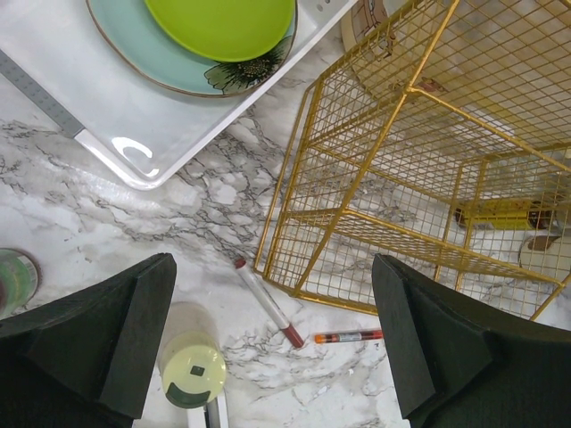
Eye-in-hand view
camera depth of the orange cap at (321,338) = 16 in
depth order the blue plate at (134,45) vs the pen at (266,301) - farther = The pen
sensor-to-green plate at (223,22) distance = 14 in
measured depth of the small jar at (193,370) = 10 in
depth difference (the surface at (341,164) farther than the surface at (37,66)) = 5 in
how much farther the surface at (138,334) is than the surface at (90,405) = 1 in
